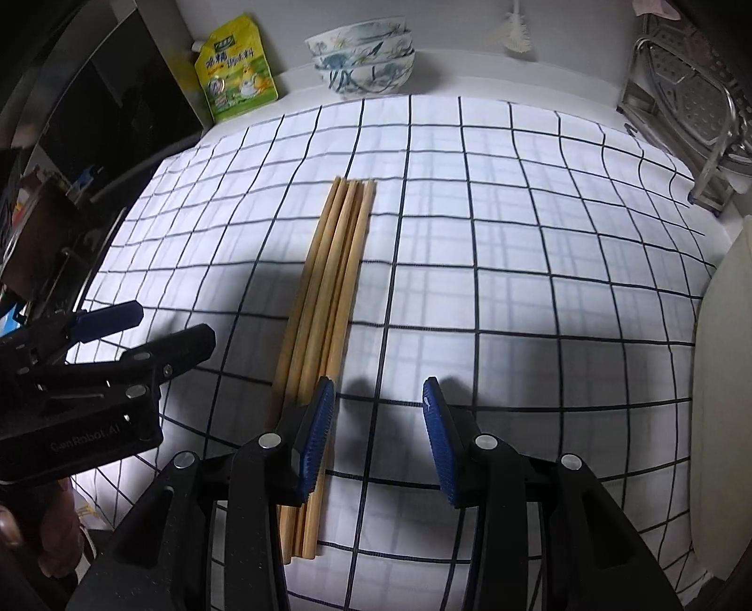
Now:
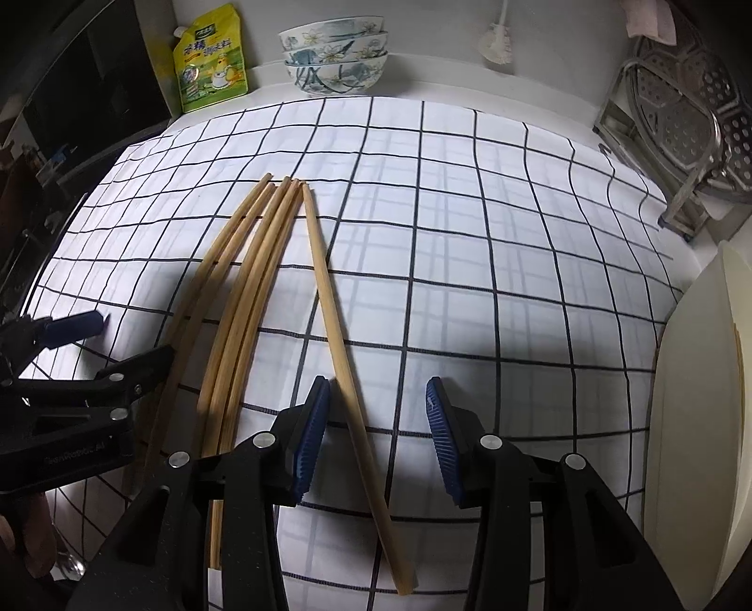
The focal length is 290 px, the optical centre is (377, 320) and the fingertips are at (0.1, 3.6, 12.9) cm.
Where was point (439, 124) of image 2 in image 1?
[478, 118]
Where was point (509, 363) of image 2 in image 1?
[569, 339]
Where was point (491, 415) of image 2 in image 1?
[555, 389]
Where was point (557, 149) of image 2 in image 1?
[588, 135]
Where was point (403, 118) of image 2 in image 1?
[442, 114]
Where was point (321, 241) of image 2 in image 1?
[387, 236]
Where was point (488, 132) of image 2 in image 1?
[524, 123]
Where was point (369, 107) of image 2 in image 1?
[408, 105]
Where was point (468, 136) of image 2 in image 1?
[506, 128]
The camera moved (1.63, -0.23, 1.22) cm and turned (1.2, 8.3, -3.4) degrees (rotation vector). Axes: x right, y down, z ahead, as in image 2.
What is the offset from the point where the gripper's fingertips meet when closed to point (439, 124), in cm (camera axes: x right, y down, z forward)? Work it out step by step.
Same point in image 1: (478, 118)
Lens distortion: too large to triangulate
Depth ≈ 20.3 cm
Right of the camera ≈ 5.3 cm
Down from the camera ≈ -16.9 cm
From the fingertips = (right, down, depth) − fingertips = (5.3, -16.9, 20.3) − (0.1, 3.6, 12.9) = (5.2, -20.5, 7.4) cm
Would closing now pinch that exact spot? no
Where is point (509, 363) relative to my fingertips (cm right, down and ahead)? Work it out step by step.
Same point in image 1: (569, 339)
Lens distortion: too large to triangulate
Depth ≈ 13.1 cm
Right of the camera ≈ 6.5 cm
Down from the camera ≈ 2.1 cm
From the fingertips = (right, down, depth) − fingertips = (6.5, 2.1, 13.1) − (0.1, 3.6, 12.9) = (6.4, -1.5, 0.2) cm
Would closing now pinch that exact spot? no
